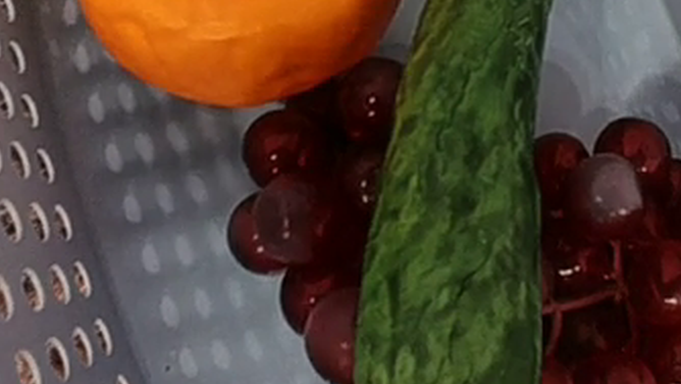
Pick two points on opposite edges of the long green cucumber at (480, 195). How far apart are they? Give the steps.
True span ≈ 2.4 cm
Endpoints: (379, 187), (537, 201)
Apparent span = sqrt((537 - 379)^2 + (201 - 187)^2) = 159 px
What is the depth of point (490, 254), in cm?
9.4
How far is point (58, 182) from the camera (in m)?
0.159
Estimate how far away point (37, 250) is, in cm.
13.2
